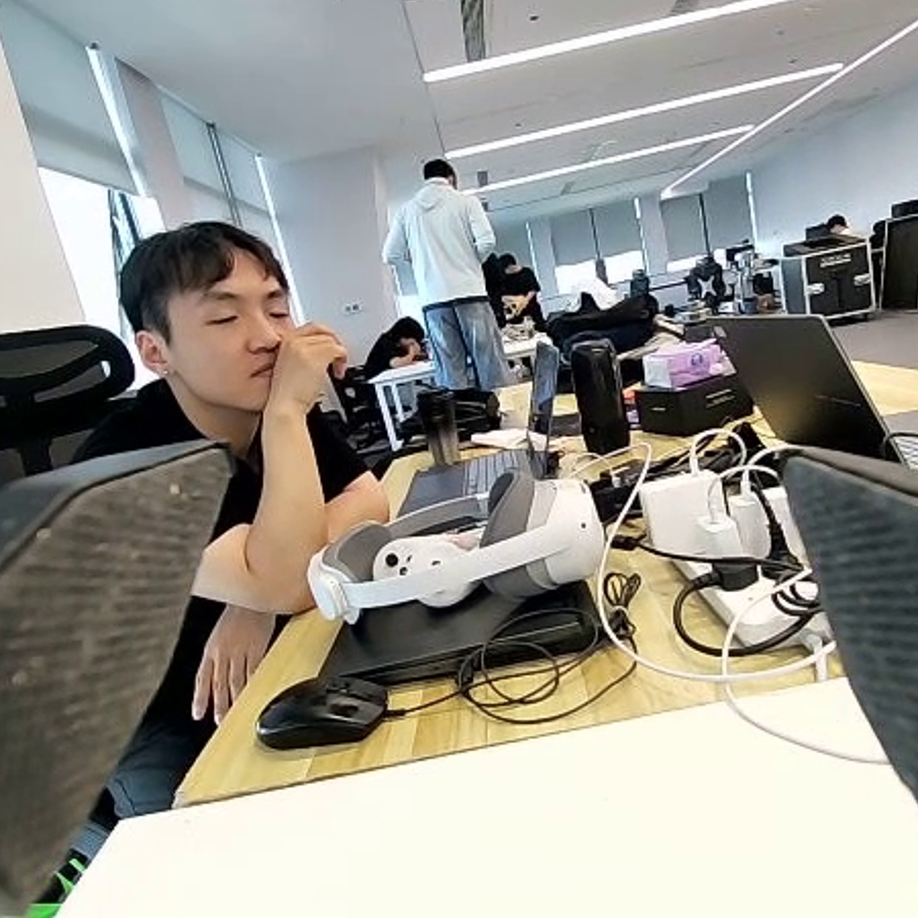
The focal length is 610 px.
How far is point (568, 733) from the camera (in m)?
0.427
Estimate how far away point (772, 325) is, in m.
0.790
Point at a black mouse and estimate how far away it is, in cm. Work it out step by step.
Pixel: (317, 712)
Edge pixels: (262, 712), (384, 712)
Size in the image = 384 - 262 = 122 px
Real size ≈ 10.1 cm
Distance = focal length × real size / size in the image = 610 × 10.1 / 122 = 50.5 cm
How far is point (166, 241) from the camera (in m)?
0.717
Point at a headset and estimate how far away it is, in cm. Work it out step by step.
Pixel: (539, 545)
Edge pixels: (317, 602), (594, 510)
Size in the image = √((594 - 317)² + (602 - 510)²) = 292 px
Real size ≈ 27.3 cm
Distance = focal length × real size / size in the image = 610 × 27.3 / 292 = 57.0 cm
